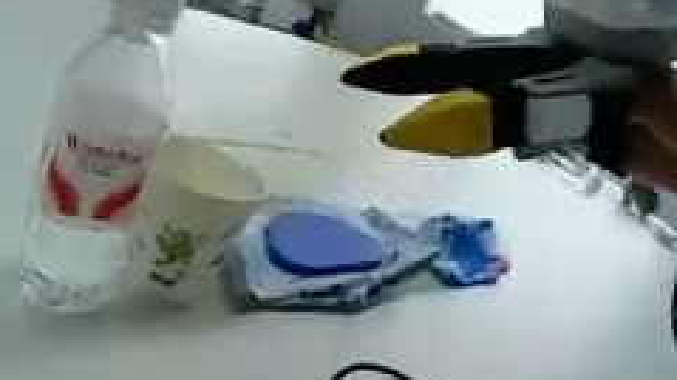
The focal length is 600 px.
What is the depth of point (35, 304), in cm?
30.9
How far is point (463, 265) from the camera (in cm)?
57.7
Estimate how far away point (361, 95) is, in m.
1.075
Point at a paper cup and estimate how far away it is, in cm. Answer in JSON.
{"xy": [199, 202], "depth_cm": 31.4}
